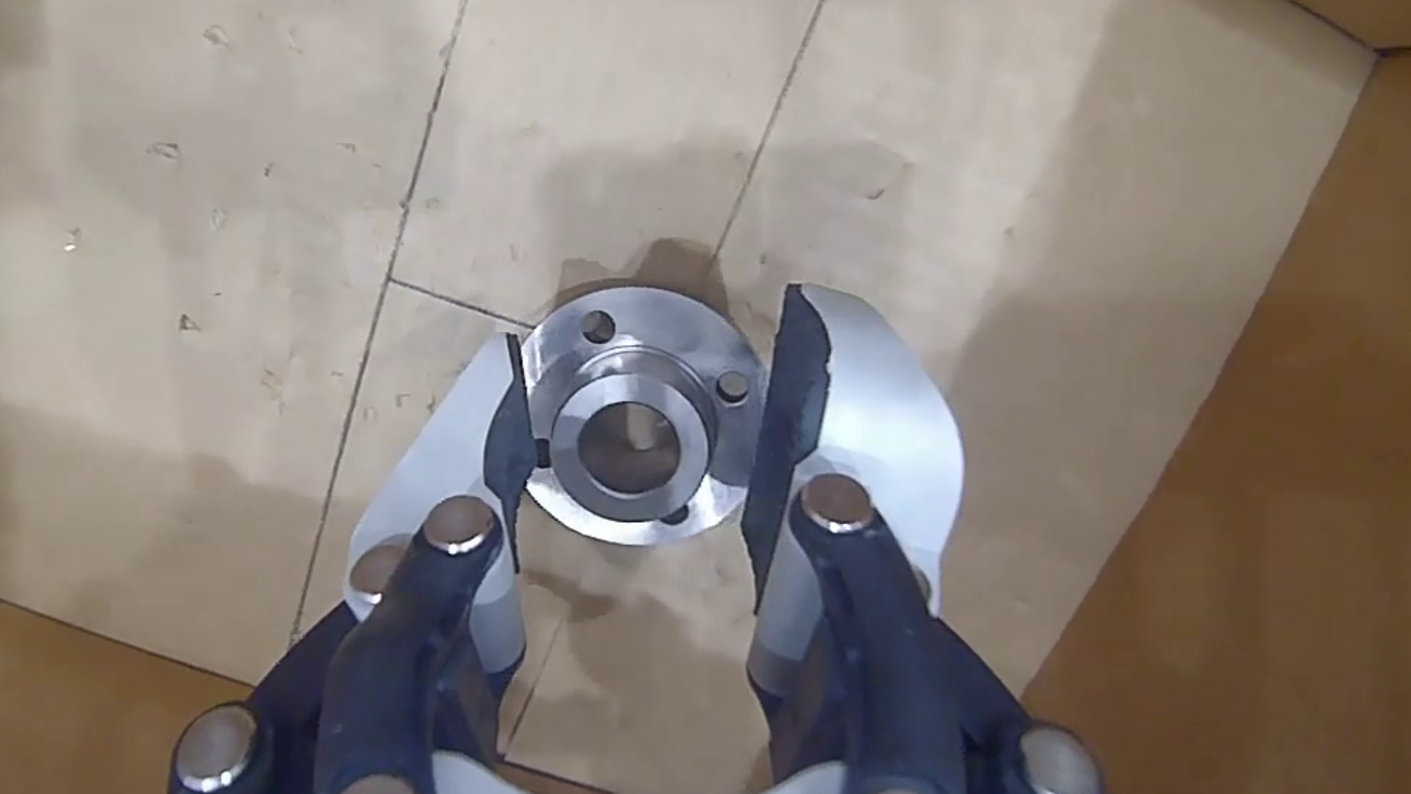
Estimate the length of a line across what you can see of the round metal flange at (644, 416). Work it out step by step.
True size ≈ 5.0 cm
Edges: (644, 288), (644, 543)
Size in pixels = 543 − 288 = 255 px
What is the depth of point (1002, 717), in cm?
7.3
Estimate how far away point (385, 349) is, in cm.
14.9
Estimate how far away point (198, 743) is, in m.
0.070
